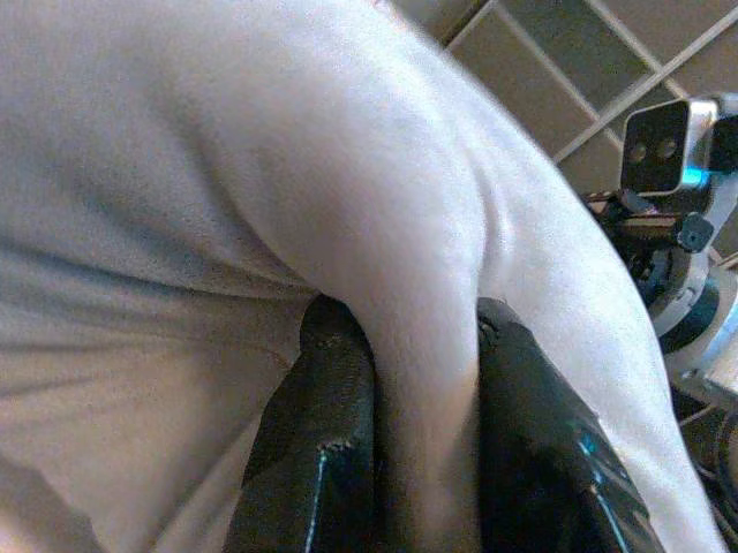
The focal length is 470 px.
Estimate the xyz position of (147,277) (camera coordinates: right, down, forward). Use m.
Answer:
(-0.043, 0.000, 0.088)

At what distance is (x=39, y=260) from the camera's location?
0.085m

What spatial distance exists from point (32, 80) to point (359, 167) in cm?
5.2

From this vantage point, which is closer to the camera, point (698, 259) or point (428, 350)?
point (428, 350)

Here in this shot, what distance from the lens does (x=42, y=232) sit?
8.1 cm

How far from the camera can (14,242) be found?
81 mm

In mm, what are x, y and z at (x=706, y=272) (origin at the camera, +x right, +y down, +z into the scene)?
(143, -3, 201)

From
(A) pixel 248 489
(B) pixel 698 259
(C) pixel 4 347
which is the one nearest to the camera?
(A) pixel 248 489

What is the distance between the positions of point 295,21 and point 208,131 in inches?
0.85

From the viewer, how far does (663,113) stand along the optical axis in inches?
7.34

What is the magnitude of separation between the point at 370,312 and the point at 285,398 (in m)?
0.017

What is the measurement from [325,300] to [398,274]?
1.6 centimetres

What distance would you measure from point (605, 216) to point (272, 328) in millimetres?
170

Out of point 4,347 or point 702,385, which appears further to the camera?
point 702,385

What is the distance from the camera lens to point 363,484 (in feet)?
0.197

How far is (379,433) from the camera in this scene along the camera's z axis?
0.224ft

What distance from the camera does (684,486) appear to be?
0.107m

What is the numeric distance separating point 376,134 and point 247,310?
0.161 feet

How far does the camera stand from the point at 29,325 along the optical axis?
0.093 meters

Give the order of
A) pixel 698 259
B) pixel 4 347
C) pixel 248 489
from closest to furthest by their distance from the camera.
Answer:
pixel 248 489
pixel 4 347
pixel 698 259

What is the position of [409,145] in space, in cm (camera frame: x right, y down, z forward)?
(0.5, -2.0, 7.0)

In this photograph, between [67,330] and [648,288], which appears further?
[648,288]

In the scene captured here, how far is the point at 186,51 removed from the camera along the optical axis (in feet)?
0.227
